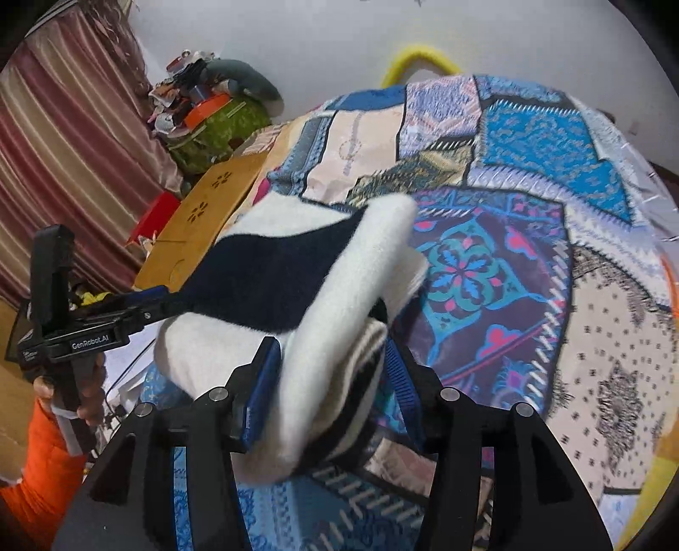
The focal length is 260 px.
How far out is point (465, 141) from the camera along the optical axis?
0.329 m

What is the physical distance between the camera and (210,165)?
1.404 meters

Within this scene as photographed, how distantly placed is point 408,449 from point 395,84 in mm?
1456

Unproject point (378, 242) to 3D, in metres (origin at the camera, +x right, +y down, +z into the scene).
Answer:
(0.025, -0.021, 0.135)

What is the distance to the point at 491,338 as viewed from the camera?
0.163 meters

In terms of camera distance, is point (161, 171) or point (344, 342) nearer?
point (344, 342)

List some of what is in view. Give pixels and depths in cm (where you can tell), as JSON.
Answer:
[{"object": "orange sleeve", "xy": [43, 479]}, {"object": "striped curtain", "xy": [64, 140]}, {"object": "sweater", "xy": [340, 314], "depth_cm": 11.4}]

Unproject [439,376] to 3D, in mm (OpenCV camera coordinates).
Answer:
(75, 65, 161)

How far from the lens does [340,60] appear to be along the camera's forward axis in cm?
100.0

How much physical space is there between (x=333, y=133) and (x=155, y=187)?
4.669ft

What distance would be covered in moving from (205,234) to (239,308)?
0.501 meters

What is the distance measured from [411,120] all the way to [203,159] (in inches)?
55.53

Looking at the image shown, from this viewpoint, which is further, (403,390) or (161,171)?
(161,171)

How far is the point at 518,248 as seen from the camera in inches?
7.22

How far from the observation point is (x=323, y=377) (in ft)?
0.339

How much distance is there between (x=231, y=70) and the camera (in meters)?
1.017

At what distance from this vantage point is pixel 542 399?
0.127 metres

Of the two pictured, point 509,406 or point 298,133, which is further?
point 298,133
